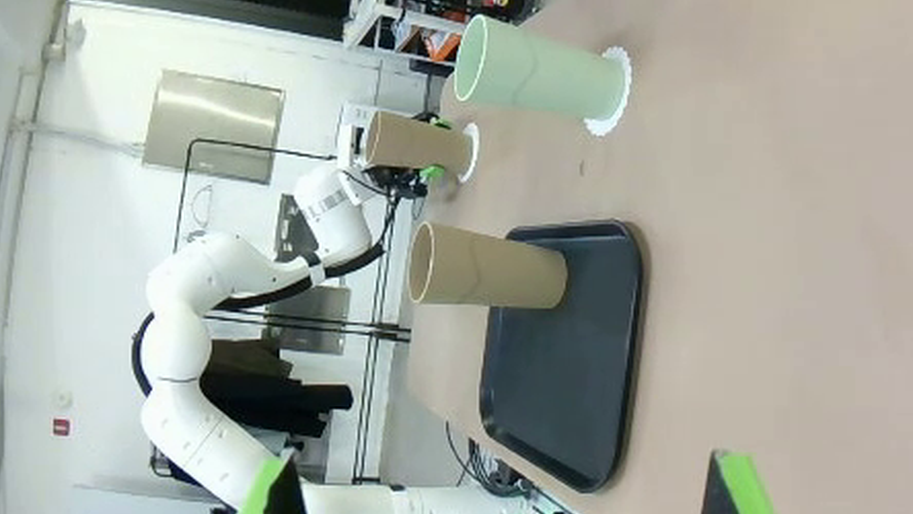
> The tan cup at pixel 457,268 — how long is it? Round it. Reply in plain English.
Tip to tip, the tan cup at pixel 457,268 measures about 17 centimeters.
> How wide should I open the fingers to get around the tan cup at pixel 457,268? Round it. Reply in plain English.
The real-world width of the tan cup at pixel 457,268 is close to 7 centimeters.
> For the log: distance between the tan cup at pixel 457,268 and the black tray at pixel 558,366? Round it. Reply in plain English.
From the tan cup at pixel 457,268 to the black tray at pixel 558,366 it is 16 centimeters.
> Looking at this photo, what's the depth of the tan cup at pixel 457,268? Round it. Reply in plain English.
In this image, the depth of the tan cup at pixel 457,268 is roughly 74 centimeters.
